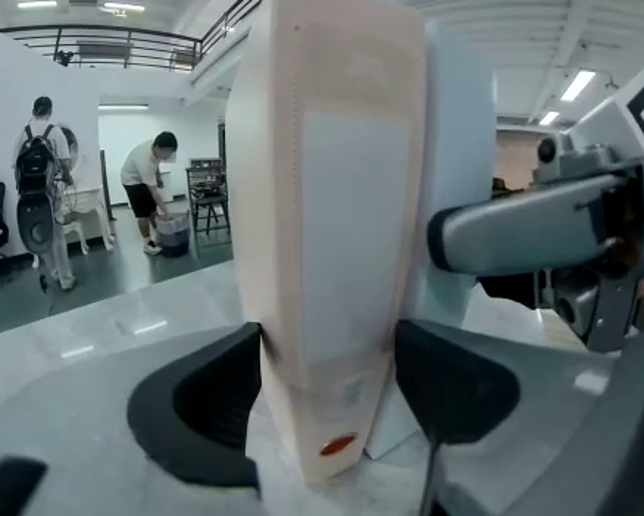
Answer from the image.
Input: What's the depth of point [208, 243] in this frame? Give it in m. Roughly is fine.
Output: That's 2.5m.
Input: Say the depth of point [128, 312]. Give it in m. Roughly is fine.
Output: It's roughly 0.3m from the lens.
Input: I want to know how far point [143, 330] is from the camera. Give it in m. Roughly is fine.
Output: Depth: 0.3m.
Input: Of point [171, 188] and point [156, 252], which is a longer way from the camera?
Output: Point [171, 188] is more distant.
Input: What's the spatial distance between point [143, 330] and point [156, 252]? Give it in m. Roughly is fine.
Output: Close to 2.4m.
